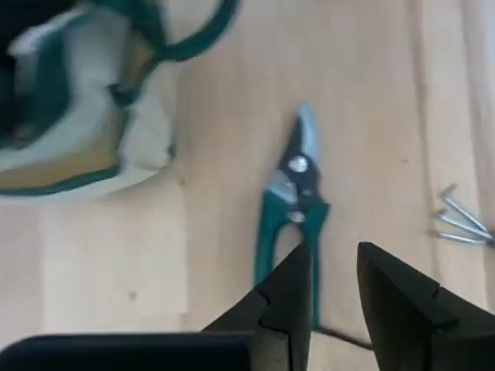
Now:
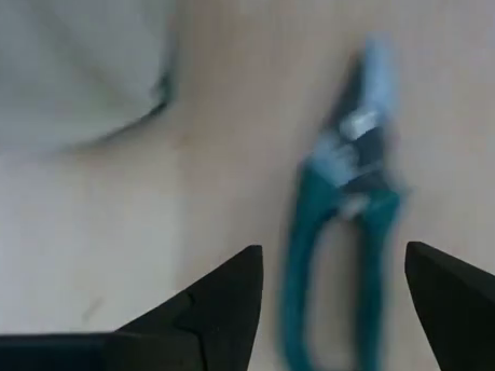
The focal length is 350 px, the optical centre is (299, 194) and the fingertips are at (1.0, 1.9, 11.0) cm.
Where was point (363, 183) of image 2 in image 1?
[304, 202]
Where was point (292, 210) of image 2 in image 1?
[260, 221]
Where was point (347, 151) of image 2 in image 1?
[293, 182]
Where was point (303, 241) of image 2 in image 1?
[268, 240]
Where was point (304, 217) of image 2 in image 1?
[267, 224]
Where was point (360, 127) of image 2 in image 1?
[303, 166]
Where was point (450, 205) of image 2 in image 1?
[359, 210]
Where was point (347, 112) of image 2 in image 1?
[292, 157]
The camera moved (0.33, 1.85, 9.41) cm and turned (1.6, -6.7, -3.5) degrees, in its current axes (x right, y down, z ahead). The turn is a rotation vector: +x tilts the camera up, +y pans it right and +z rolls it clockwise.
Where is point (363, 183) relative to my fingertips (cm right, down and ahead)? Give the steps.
In image 1: (304, 202)
Lens distortion: small
Corrected for the turn = (304, 202) rotated by (-1.6, 6.7, 3.5) degrees = (344, 213)
Parallax in y = 213 - 183 = 30 px
Pixels from centre = 213 - 194 = 19 px
Depth = (focal length · move down - pixels from centre · move ahead) / parallax = (350 · 1.85 - 19 · 9.41) / 30 = (647.5 - 178.79) / 30 = 468.71 / 30 = 15.6 cm
Right of the camera = (x - centre x) · depth / focal length = (363 - 299) · 15.6 / 350 = 2.9 cm
Down from the camera = (y - centre y) · depth / focal length = (183 - 194) · 15.6 / 350 = -0.5 cm
Offset = (right, down, depth) - fingertips = (2.9, -0.5, 15.6) - (1.0, 1.9, 11.0) = (1.9, -2.4, 4.6) cm
If I closed now, would that point be between the fingertips? no
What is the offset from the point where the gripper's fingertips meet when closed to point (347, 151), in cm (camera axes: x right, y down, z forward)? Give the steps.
In image 1: (293, 182)
Lens distortion: small
Corrected for the turn = (293, 182) rotated by (-1.6, 6.7, 3.5) degrees = (334, 193)
Parallax in y = 193 - 151 = 42 px
Pixels from centre = 193 - 194 = -1 px
Depth = (focal length · move down - pixels from centre · move ahead) / parallax = (350 · 1.85 - (-1) · 9.41) / 42 = (647.5 - (-9.41)) / 42 = 656.91 / 42 = 15.6 cm
Right of the camera = (x - centre x) · depth / focal length = (347 - 299) · 15.6 / 350 = 2.1 cm
Down from the camera = (y - centre y) · depth / focal length = (151 - 194) · 15.6 / 350 = -1.9 cm
Offset = (right, down, depth) - fingertips = (2.1, -1.9, 15.6) - (1.0, 1.9, 11.0) = (1.1, -3.8, 4.6) cm
If I closed now, would that point be between the fingertips? no
